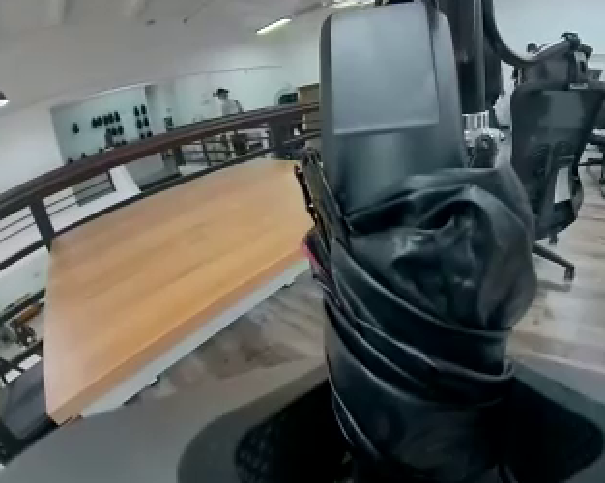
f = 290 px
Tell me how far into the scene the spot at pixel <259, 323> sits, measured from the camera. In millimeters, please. 1635 mm from the camera.
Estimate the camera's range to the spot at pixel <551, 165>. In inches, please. 35.4 in, roughly.
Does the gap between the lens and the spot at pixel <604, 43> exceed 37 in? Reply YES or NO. YES
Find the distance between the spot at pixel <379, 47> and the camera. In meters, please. It's about 0.071 m away.
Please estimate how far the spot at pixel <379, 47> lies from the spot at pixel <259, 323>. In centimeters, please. Estimated: 165.8 cm.
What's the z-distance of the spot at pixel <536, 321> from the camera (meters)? About 1.061 m.
